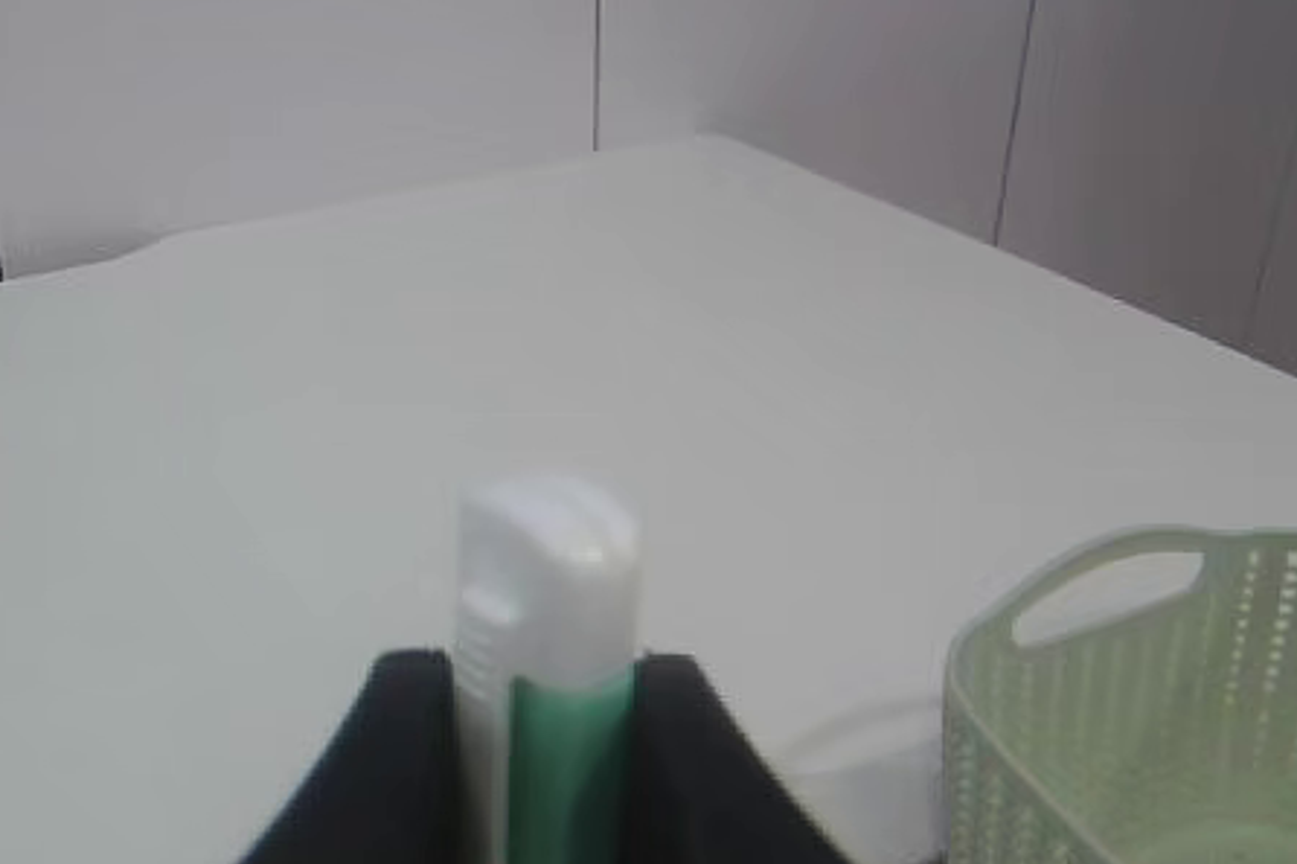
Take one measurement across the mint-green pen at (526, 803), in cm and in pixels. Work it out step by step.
True span ≈ 1.1 cm
Edge pixels: (467, 801), (618, 808)
Apparent span = √((618 − 467)² + (808 − 801)²) = 151 px
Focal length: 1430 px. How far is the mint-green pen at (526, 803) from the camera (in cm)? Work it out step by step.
Distance = focal length × true span ÷ apparent span = 1430 × 1.1 ÷ 151 = 10.4 cm
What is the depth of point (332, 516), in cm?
58.2
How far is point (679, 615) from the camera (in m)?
0.518
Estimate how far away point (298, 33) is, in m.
0.854
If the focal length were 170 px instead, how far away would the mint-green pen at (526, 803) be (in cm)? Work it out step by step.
Distance = focal length × true span ÷ apparent span = 170 × 1.1 ÷ 151 = 1.2 cm
